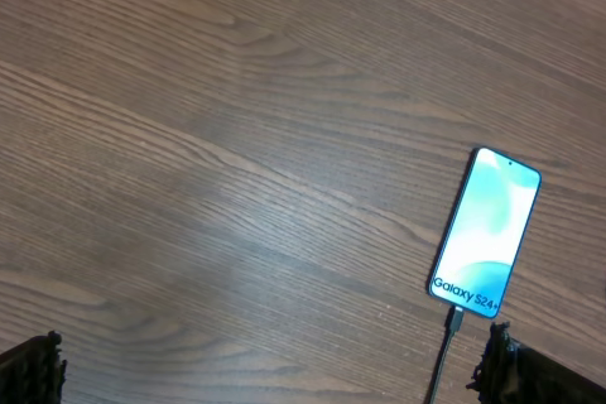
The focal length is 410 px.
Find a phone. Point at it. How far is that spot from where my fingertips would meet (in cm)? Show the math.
Where the fingertips would meet: at (255, 360), depth ≈ 9.5 cm
Phone: at (484, 234), depth ≈ 39.8 cm
Forward = object depth − fingertip depth = 39.8 − 9.5 = 30.3 cm
Right of the fingertips ≈ 21.9 cm
Down from the fingertips ≈ -1.5 cm
Straight-line distance = √(forward² + right² + down²) = √(30.3² + 21.9² + (-1.5)²) = 37.4 cm
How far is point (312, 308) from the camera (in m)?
0.379
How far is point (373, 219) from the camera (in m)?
0.392
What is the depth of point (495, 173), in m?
0.403
